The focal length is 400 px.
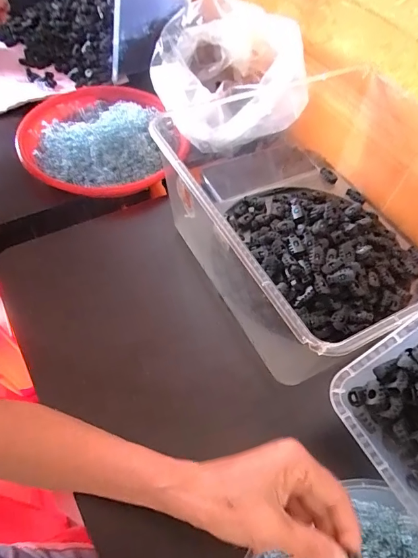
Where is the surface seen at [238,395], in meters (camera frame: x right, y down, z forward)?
(0.030, 0.116, 0.387)

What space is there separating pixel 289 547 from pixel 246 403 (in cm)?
15.8

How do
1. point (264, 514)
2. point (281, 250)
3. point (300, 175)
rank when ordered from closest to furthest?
1. point (264, 514)
2. point (281, 250)
3. point (300, 175)

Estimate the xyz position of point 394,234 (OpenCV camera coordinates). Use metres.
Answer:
(0.241, -0.057, 0.527)

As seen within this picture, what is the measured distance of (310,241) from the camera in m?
0.47

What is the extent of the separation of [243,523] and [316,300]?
9.95 inches

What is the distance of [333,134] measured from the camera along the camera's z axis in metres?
0.57

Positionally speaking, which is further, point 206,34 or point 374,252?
point 206,34

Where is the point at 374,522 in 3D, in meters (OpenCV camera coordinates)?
(0.140, 0.206, 0.324)

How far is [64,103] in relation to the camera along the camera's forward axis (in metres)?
0.64

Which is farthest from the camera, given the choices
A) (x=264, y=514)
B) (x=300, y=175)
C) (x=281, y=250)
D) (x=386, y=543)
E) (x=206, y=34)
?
(x=206, y=34)

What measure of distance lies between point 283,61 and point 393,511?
1.616 ft

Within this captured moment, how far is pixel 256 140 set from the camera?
583 mm

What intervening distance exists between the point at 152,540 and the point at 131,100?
596 millimetres

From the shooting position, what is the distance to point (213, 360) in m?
0.41

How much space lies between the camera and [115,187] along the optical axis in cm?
52.6

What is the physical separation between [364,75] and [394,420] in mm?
417

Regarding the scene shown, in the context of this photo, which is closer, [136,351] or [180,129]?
[136,351]

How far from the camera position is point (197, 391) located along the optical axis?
15.46 inches

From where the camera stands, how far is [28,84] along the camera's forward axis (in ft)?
2.33

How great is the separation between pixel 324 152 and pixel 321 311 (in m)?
0.27

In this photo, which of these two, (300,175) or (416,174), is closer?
(416,174)

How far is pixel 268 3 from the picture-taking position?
0.67 m
